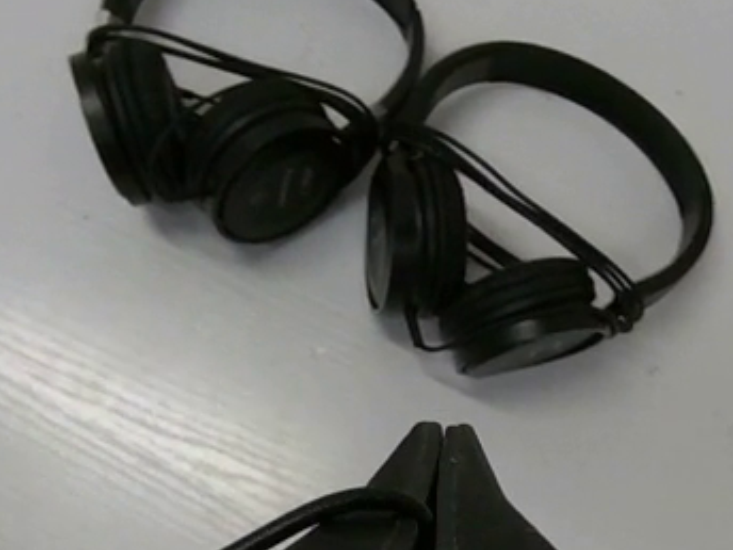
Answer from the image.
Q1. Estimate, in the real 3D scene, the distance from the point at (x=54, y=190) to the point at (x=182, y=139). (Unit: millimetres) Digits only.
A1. 86

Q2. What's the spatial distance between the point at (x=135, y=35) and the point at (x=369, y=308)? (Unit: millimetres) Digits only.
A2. 153

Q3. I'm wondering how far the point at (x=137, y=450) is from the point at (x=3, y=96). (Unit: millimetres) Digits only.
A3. 182

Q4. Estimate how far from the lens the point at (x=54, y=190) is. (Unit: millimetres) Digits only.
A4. 404

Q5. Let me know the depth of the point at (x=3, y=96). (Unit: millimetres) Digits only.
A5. 420

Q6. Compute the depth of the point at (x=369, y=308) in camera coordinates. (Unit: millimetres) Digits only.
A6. 385

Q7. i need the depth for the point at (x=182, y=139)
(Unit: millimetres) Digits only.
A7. 353

